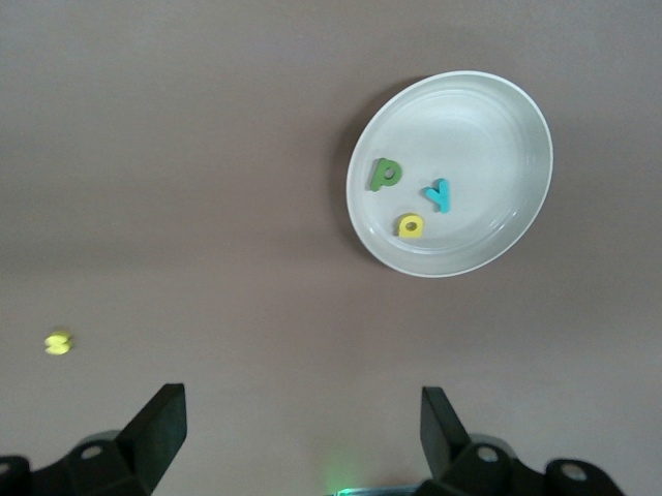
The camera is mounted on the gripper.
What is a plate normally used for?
Serving food
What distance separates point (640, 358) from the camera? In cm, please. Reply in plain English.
The z-distance from the camera to point (640, 358) is 53.7cm.
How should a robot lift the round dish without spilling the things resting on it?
Grip it by the rim and keep it level while lifting slowly.
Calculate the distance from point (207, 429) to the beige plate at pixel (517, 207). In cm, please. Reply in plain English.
Straight-line distance, point (207, 429) to the beige plate at pixel (517, 207): 46.1cm.
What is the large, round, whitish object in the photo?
A plate
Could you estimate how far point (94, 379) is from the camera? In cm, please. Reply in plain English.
From where the picture was taken, point (94, 379) is about 46.4cm away.
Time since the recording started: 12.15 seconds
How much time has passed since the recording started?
12.15 seconds have passed since the recording started.
